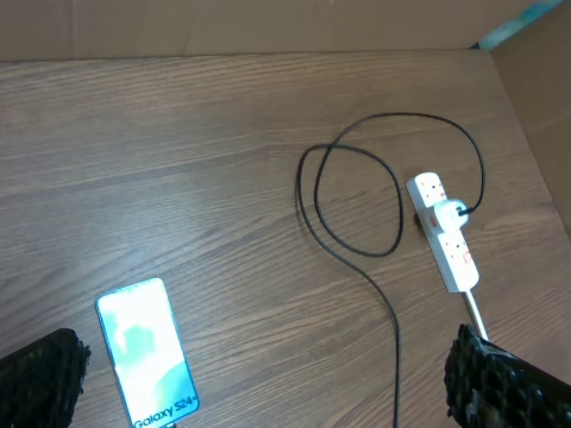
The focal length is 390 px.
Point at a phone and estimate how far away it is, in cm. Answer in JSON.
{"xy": [157, 388], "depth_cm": 43.1}
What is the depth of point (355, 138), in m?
0.663
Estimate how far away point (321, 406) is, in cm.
51.6
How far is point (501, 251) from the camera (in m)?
0.749
